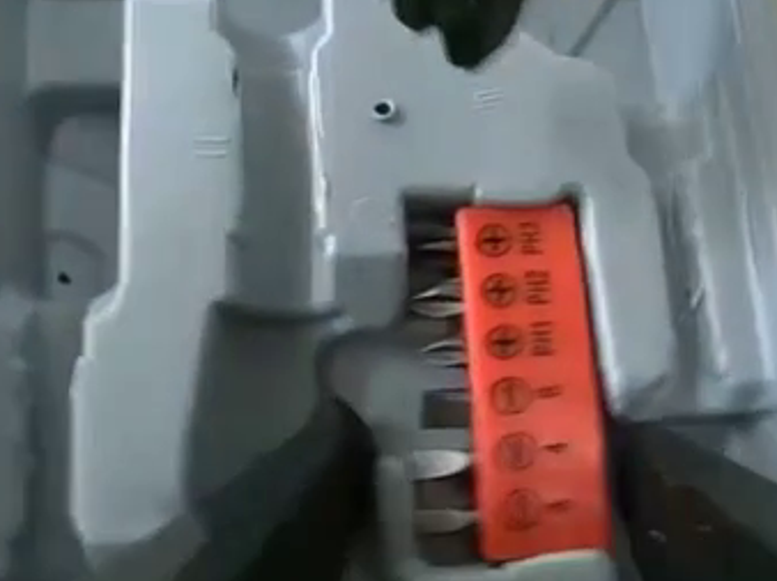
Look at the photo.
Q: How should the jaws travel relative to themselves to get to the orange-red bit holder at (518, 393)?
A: 3 mm right; 15 mm up; 13 mm back
